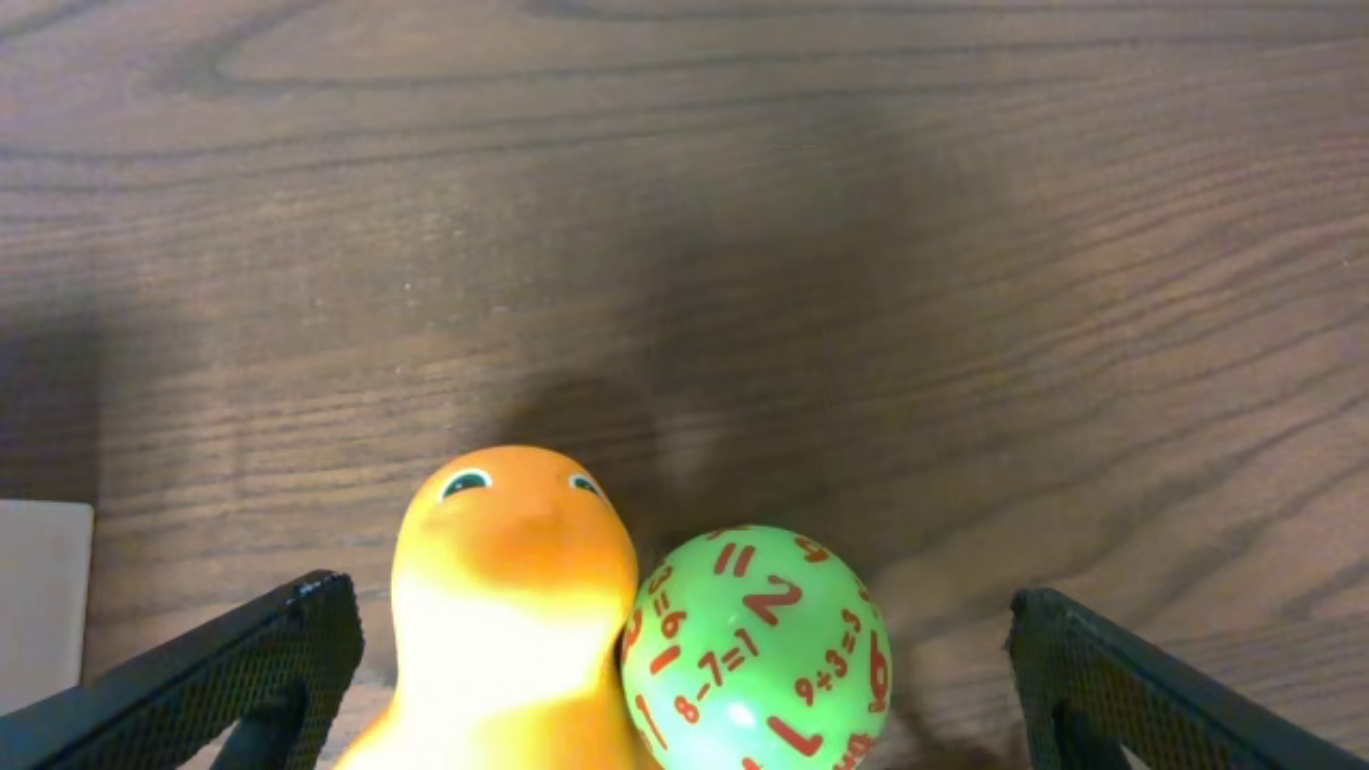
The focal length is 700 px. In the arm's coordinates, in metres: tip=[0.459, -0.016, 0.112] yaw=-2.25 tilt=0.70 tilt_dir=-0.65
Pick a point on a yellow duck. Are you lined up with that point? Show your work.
Yellow duck: at (516, 559)
Going straight down, the gripper lands at: (687, 612)
Offset right in the image ≈ -0.038 m
Offset up in the image ≈ 0.012 m
Image right, in the arm's axes = (cos(yaw), sin(yaw)) = (cos(-2.25), sin(-2.25)) = (-0.628, -0.778)
Image up, in the arm's axes = (-sin(yaw), cos(yaw)) = (0.778, -0.628)
Move = offset right * image right + offset up * image up = -0.038 * (-0.628, -0.778) + 0.012 * (0.778, -0.628) = (0.033, 0.022) m
Target = tip + move = (0.459, -0.016) + (0.033, 0.022) = (0.492, 0.006) m
Distance to move = sqrt(0.033^2 + 0.022^2) = 0.040 m
Lined up (within 0.02 m)? 0.040 >= 0.02, so no
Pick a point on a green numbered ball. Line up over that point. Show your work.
Green numbered ball: at (758, 674)
Going straight down, the gripper lands at: (687, 612)
Offset right in the image ≈ 0.014 m
Offset up in the image ≈ -0.011 m
Image right, in the arm's axes = (cos(yaw), sin(yaw)) = (cos(-2.25), sin(-2.25)) = (-0.628, -0.778)
Image up, in the arm's axes = (-sin(yaw), cos(yaw)) = (0.778, -0.628)
Move = offset right * image right + offset up * image up = 0.014 * (-0.628, -0.778) + (-0.011) * (0.778, -0.628) = (-0.017, -0.004) m
Target = tip + move = (0.459, -0.016) + (-0.017, -0.004) = (0.442, -0.020) m
Distance to move = sqrt((-0.017)^2 + (-0.004)^2) = 0.017 m
Lined up before the move (within 0.02 m)? 0.017 < 0.02, so yes
